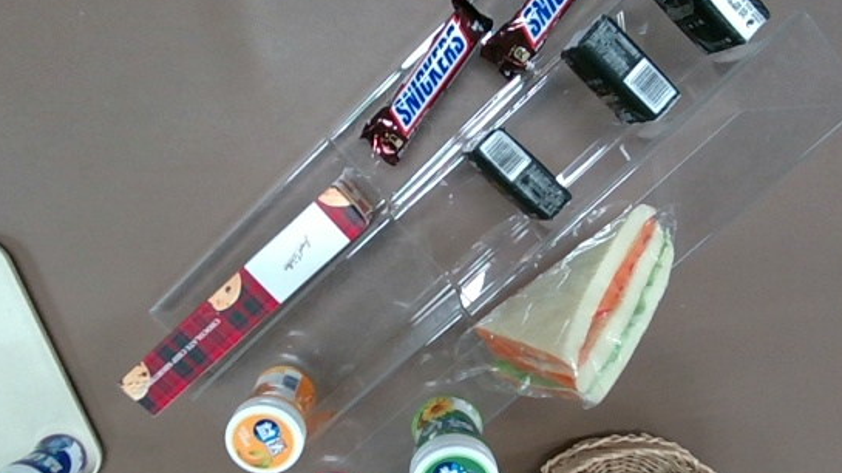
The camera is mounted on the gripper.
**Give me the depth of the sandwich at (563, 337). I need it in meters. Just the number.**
0.318

